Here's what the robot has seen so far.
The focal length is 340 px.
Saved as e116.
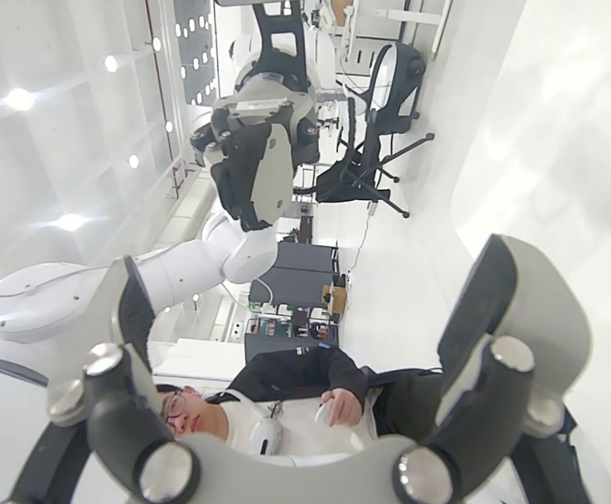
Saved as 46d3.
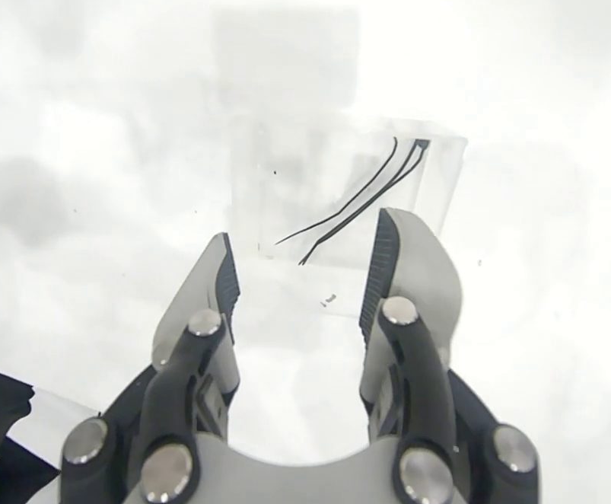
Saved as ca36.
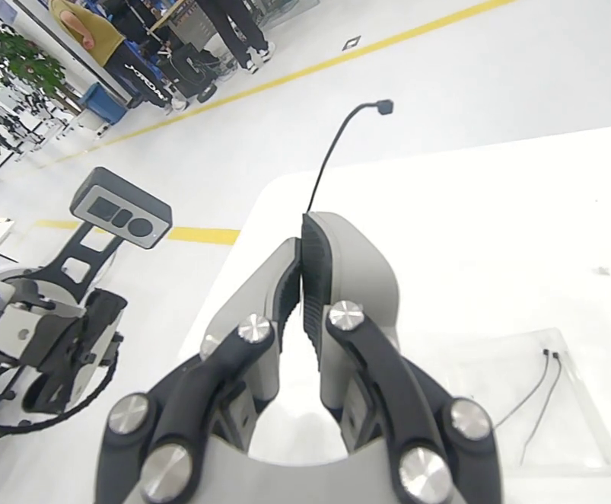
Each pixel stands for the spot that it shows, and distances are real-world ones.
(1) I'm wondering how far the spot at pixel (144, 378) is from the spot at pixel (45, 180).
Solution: 4.76 metres
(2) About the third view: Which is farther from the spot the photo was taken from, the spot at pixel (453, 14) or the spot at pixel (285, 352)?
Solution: The spot at pixel (453, 14)
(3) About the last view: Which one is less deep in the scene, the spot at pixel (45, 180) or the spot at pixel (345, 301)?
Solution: The spot at pixel (345, 301)
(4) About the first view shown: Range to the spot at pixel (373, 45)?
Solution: 3.11 metres
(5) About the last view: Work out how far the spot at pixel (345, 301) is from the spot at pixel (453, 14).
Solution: 2.40 metres
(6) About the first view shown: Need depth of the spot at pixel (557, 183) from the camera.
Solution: 0.32 metres
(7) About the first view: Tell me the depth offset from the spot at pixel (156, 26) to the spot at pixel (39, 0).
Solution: -1.85 metres
